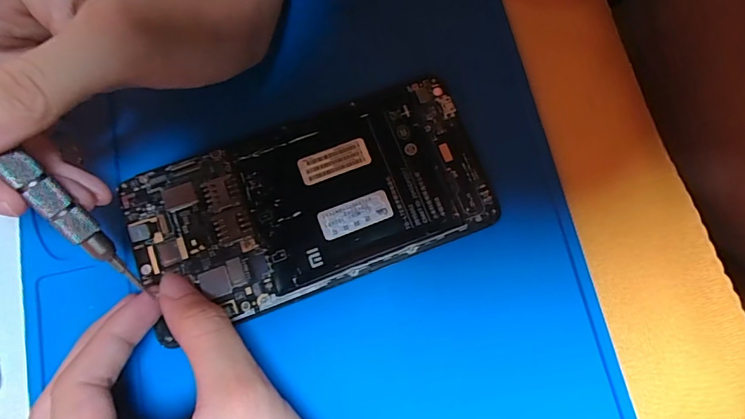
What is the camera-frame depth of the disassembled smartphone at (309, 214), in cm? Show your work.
Edge pixels: (138, 265), (473, 147)
Physical size across the view ~ 15.0 cm
Apparent size = sqrt((473 - 138)**2 + (265 - 147)**2) = 355 px
Focal length ~ 450 px
Depth = focal length * physical size / apparent size = 450 * 15.0 / 355 = 19.0 cm
